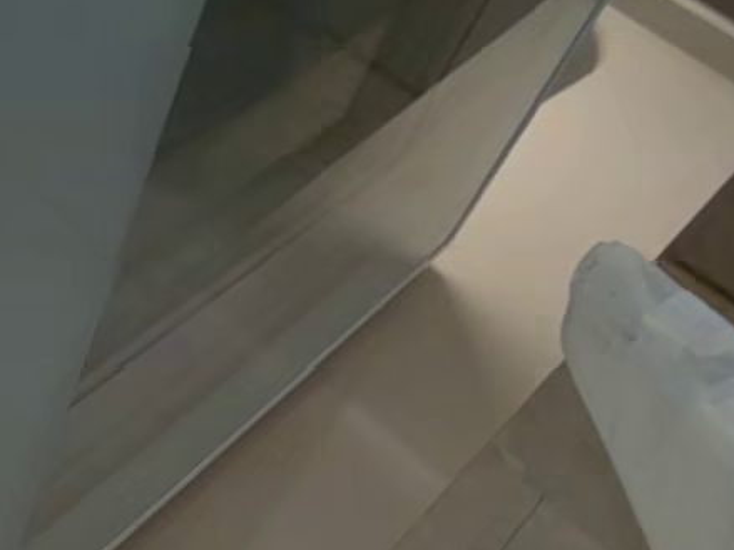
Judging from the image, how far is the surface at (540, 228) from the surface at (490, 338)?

Approximately 11.2 cm.

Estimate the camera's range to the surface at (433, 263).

Approximately 58.3 cm.

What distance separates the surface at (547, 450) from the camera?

Approximately 186.0 cm.

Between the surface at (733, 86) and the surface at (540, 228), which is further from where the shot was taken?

The surface at (733, 86).

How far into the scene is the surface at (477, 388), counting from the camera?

Approximately 52.8 cm.

